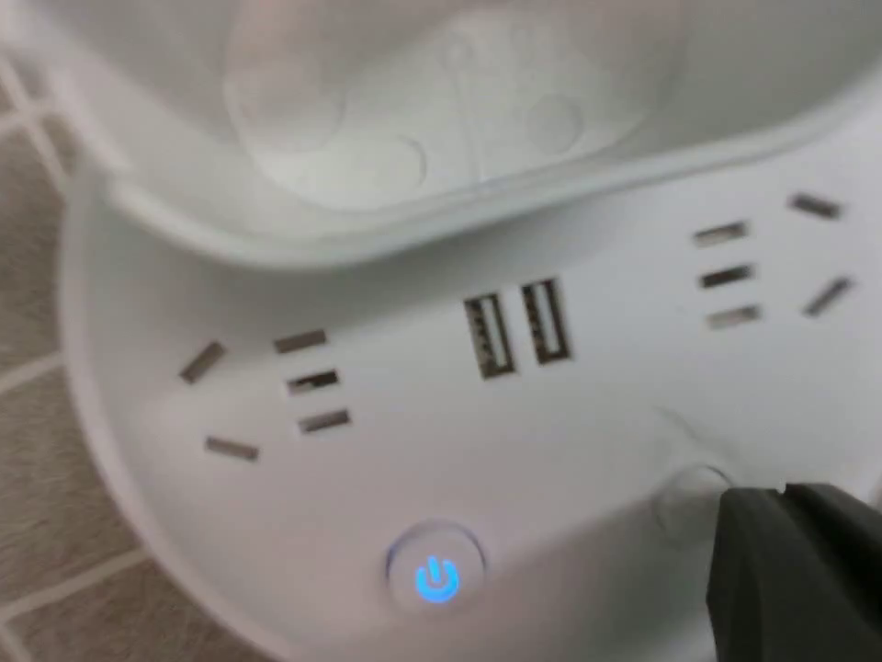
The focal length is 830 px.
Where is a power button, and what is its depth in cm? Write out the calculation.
Location: (436, 568)
Opposite edges: (386, 573), (482, 557)
Size in the image = √((482 − 386)² + (573 − 557)²) = 97 px
Physical size ≈ 1.5 cm
Distance = focal length × physical size ÷ size in the image = 830 × 1.5 ÷ 97 = 12.8 cm
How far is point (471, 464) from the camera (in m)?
0.130
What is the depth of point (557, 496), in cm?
13.2
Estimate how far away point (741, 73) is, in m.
0.100
